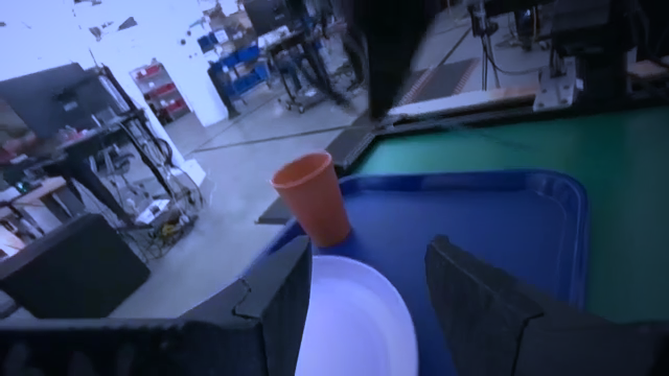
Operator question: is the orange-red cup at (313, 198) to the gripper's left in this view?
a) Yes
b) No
a
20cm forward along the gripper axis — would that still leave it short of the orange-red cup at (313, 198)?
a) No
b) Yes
b
